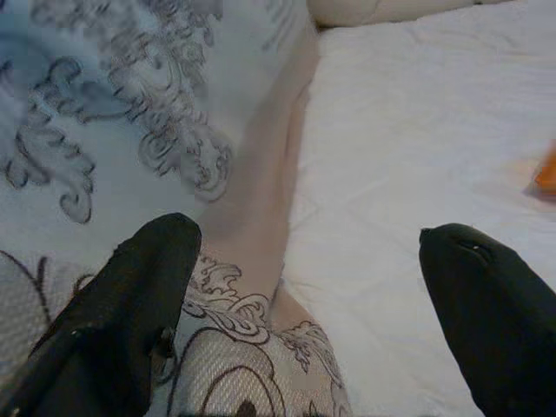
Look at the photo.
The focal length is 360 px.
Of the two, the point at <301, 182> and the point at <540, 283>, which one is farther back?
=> the point at <301, 182>
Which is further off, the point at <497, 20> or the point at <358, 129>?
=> the point at <497, 20>
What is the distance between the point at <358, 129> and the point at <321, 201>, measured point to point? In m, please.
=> roughly 0.18 m
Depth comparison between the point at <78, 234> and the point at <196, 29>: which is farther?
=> the point at <196, 29>
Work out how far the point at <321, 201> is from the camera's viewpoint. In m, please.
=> roughly 0.41 m
